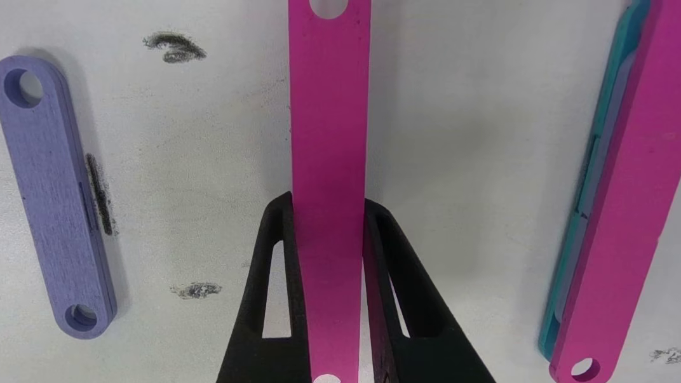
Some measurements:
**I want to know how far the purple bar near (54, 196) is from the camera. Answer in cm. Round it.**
~12cm

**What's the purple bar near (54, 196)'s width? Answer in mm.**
~20mm

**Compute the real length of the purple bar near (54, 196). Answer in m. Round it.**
~0.09m

